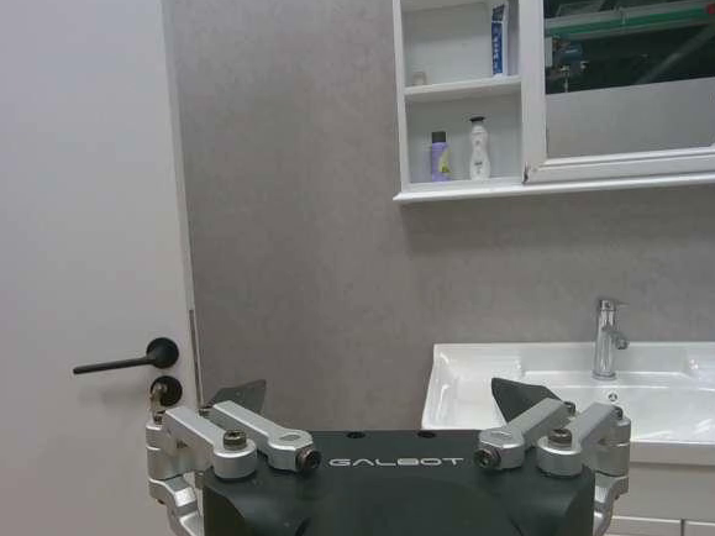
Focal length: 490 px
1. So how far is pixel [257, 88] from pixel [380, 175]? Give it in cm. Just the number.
19.3
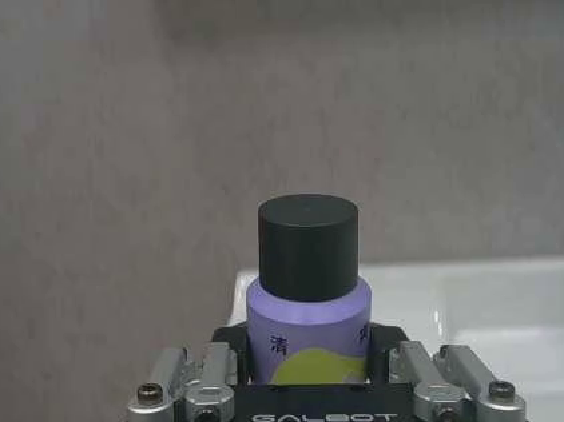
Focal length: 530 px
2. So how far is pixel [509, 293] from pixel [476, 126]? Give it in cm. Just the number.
16.1
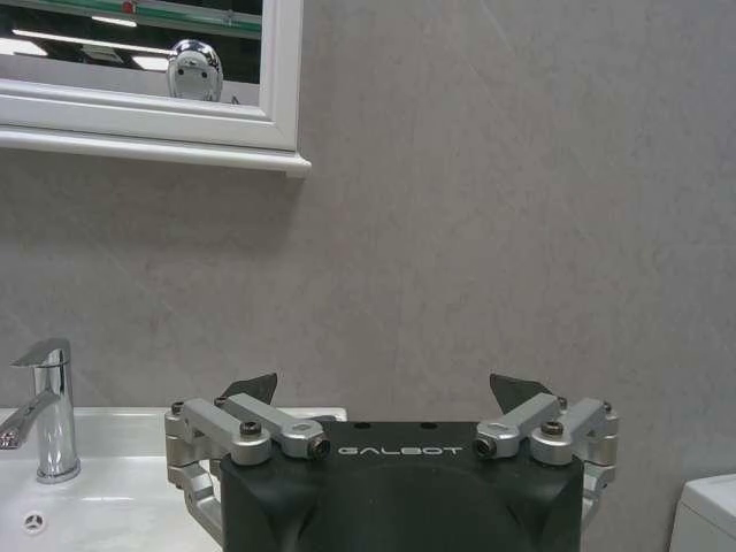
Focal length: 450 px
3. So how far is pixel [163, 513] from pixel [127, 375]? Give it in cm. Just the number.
20.4
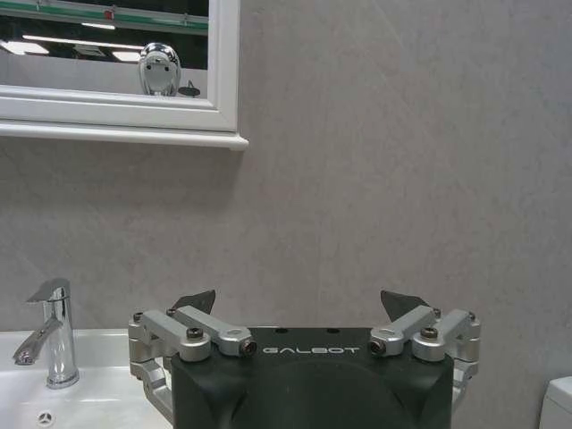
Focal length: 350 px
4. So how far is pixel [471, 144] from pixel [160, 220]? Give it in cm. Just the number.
64.1
